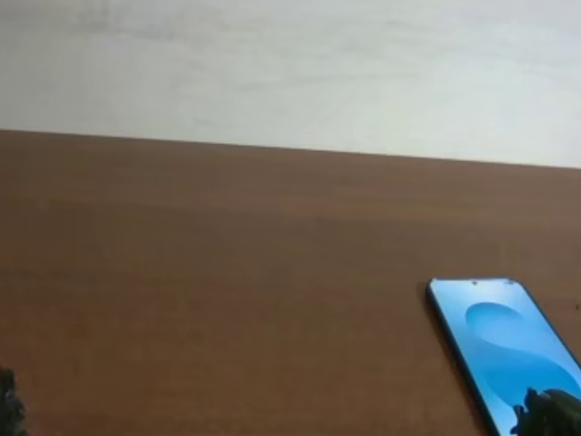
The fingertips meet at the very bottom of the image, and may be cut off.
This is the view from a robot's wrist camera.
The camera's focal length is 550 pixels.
Q: In order to align with the phone at x=512, y=355, should the arm translate left or right? Reply in plain English.
A: I'd say right.
Q: If we only count the gripper's forward direction, how far is the phone at x=512, y=355 from the fingertips? I need it in centimetres. A rough figure will do. Reply in plain English.
A: Approx. 20 cm.
